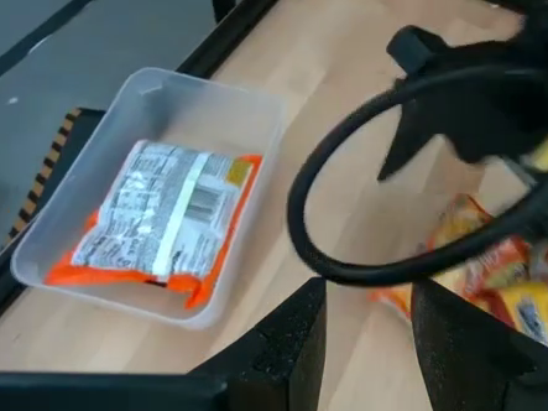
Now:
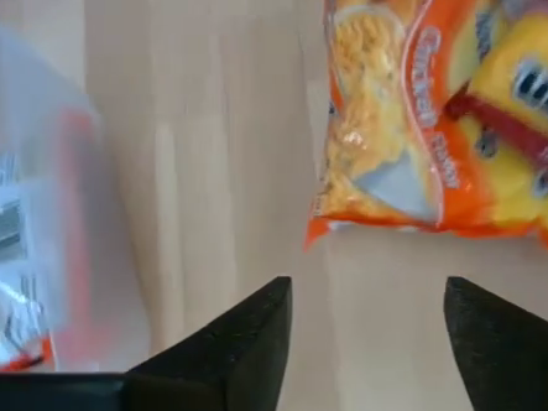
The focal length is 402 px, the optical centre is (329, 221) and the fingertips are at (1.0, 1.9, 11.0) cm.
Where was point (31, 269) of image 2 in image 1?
[208, 234]
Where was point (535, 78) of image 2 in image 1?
[528, 309]
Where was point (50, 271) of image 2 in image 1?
[217, 242]
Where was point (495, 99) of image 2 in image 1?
[506, 305]
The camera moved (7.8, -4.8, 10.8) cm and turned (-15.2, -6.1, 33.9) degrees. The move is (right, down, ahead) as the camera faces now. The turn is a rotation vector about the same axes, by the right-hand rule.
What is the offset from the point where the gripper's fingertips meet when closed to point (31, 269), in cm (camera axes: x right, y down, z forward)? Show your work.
In image 1: (208, 234)
Lens distortion: small
Without the rotation = (208, 234) rotated by (15.2, 6.1, -33.9) degrees = (247, 186)
Shift in x = 247 - 31 = 216 px
Pixels from centre = 247 - 329 = -82 px
Depth = (focal length · move right - pixels from centre · move ahead) / shift = (402 · 7.8 - (-82) · 10.8) / 216 = (3135.6 - (-885.6)) / 216 = 4021.2 / 216 = 18.6 cm
Right of the camera ≈ -14.0 cm
Down from the camera ≈ 2.3 cm
Offset = (right, down, depth) - fingertips = (-14.0, 2.3, 18.6) - (1.0, 1.9, 11.0) = (-15.0, 0.4, 7.6) cm
If I closed now, would that point be between the fingertips? no
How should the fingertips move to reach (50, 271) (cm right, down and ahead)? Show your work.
In image 1: (217, 242)
Lens distortion: small
Without the rotation = (217, 242) rotated by (15.2, 6.1, -33.9) degrees = (259, 187)
Shift in x = 259 - 50 = 209 px
Pixels from centre = 259 - 329 = -70 px
Depth = (focal length · move right - pixels from centre · move ahead) / shift = (402 · 7.8 - (-70) · 10.8) / 209 = (3135.6 - (-756)) / 209 = 3891.6 / 209 = 18.6 cm
Right of the camera ≈ -13.1 cm
Down from the camera ≈ 2.4 cm
Offset = (right, down, depth) - fingertips = (-13.1, 2.4, 18.6) - (1.0, 1.9, 11.0) = (-14.1, 0.5, 7.6) cm
If I closed now, would that point be between the fingertips? no
